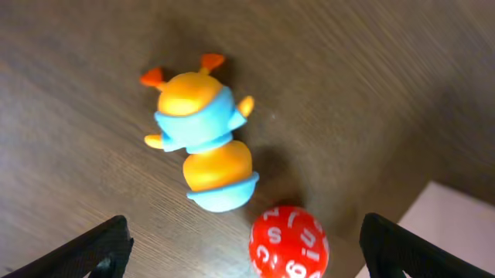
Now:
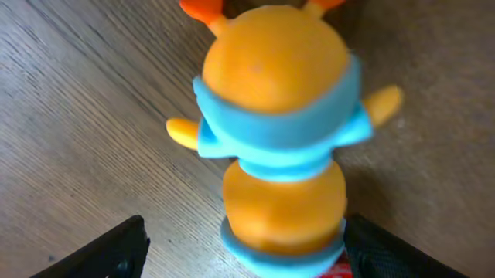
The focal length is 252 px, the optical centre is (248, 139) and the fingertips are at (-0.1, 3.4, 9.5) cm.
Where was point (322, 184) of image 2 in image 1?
[231, 146]
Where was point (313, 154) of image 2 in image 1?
[218, 132]
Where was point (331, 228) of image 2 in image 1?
[244, 169]
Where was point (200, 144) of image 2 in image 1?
[163, 142]
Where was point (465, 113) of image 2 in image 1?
[304, 104]
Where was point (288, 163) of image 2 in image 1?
[207, 138]
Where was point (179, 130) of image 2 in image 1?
[151, 139]
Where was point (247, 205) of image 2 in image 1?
[197, 170]
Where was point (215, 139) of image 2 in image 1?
[170, 138]
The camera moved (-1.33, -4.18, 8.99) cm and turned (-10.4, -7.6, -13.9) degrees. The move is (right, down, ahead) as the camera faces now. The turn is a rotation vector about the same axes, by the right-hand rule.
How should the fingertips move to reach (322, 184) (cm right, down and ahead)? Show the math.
Same point in image 1: (231, 146)
Lens distortion: small
Without the rotation = (231, 146) rotated by (10.4, 7.6, 13.9) degrees = (269, 100)
Disparity in y = 100 − 184 = -84 px
Pixels from centre = 100 − 139 = -39 px
Depth = (focal length × move down − pixels from centre × move ahead) / disparity = (252 × (-4.18) − (-39) × 8.99) / (-84) = (-1053.36 − (-350.61)) / (-84) = -702.75 / (-84) = 8.4 cm
Right of the camera = (x − centre x) × depth / focal length = (322 − 248) × 8.4 / 252 = 2.5 cm
Down from the camera = (y − centre y) × depth / focal length = (184 − 139) × 8.4 / 252 = 1.5 cm
Offset = (right, down, depth) − fingertips = (2.5, 1.5, 8.4) − (-0.1, 3.4, 9.5) = (2.6, -1.9, -1.1) cm
If I closed now, would that point be between the fingertips? no
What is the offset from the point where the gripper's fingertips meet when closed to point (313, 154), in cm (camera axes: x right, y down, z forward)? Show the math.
Same point in image 1: (218, 132)
Lens distortion: small
Without the rotation = (218, 132) rotated by (10.4, 7.6, 13.9) degrees = (259, 83)
Disparity in y = 83 − 154 = -71 px
Pixels from centre = 83 − 139 = -56 px
Depth = (focal length × move down − pixels from centre × move ahead) / disparity = (252 × (-4.18) − (-56) × 8.99) / (-71) = (-1053.36 − (-503.44)) / (-71) = -549.92 / (-71) = 7.7 cm
Right of the camera = (x − centre x) × depth / focal length = (313 − 248) × 7.7 / 252 = 2.0 cm
Down from the camera = (y − centre y) × depth / focal length = (154 − 139) × 7.7 / 252 = 0.5 cm
Offset = (right, down, depth) − fingertips = (2.0, 0.5, 7.7) − (-0.1, 3.4, 9.5) = (2.1, -2.9, -1.8) cm
If I closed now, would that point be between the fingertips? no
